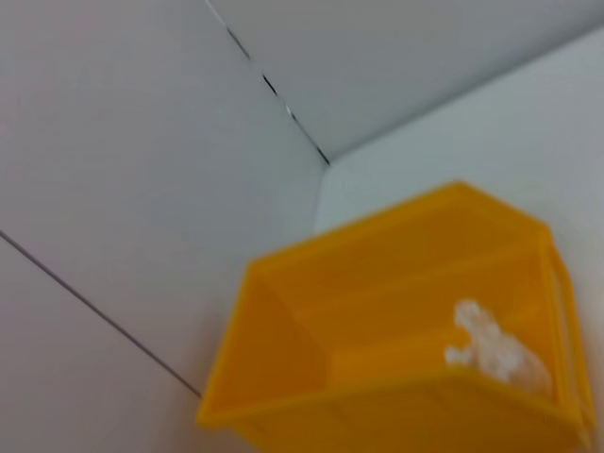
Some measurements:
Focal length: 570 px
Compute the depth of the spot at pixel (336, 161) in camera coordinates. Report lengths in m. 0.740 m
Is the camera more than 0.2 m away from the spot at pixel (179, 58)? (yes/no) yes
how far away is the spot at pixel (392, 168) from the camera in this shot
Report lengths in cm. 64.5 cm
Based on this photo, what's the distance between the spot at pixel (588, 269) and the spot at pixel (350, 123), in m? 0.374 m
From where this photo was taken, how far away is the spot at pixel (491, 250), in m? 0.379 m
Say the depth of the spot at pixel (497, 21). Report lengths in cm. 61.1 cm
